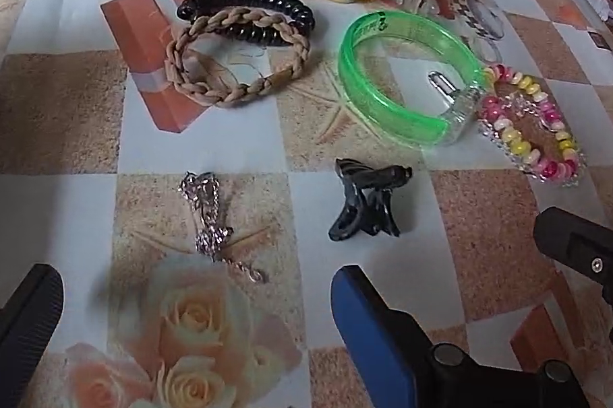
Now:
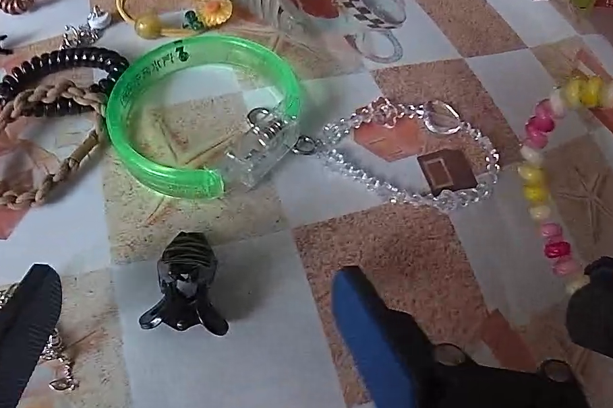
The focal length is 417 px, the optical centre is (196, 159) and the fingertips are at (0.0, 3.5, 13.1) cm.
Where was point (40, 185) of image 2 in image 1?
[232, 91]
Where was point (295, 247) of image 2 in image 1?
[431, 185]
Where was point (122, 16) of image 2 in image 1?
out of view
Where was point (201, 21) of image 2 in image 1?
out of view
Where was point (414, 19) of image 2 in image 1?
[509, 37]
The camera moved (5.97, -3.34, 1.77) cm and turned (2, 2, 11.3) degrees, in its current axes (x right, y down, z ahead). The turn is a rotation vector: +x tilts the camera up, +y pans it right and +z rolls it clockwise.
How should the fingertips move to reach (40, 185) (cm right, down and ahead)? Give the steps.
In image 1: (232, 91)
Lens distortion: small
With the camera's turn undone = (232, 91) rotated by (-2, -2, -11.3) degrees = (205, 102)
Disparity in x = 205 - 40 = 165 px
Pixels from centre = 205 - 196 = 9 px
Depth = (focal length · move right - pixels from centre · move ahead) / disparity = (417 · 5.97 - 9 · 1.77) / 165 = (2489.49 - 15.93) / 165 = 2473.56 / 165 = 15.0 cm
Right of the camera ≈ -5.9 cm
Down from the camera ≈ 1.0 cm
From the fingertips = (right, down, depth) - fingertips = (-5.9, 1.0, 15.0) - (0.0, 3.5, 13.1) = (-5.9, -2.5, 1.9) cm
Would the fingertips close on that exact spot? no
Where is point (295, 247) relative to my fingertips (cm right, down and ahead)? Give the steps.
In image 1: (431, 185)
Lens distortion: too large to triangulate
Depth by eye ≈ 14.0 cm
Right of the camera ≈ 3.4 cm
Down from the camera ≈ 3.1 cm
From the fingertips = (right, down, depth) - fingertips = (3.4, 3.1, 14.0) - (0.0, 3.5, 13.1) = (3.4, -0.4, 0.9) cm
Would the fingertips close on that exact spot? maybe
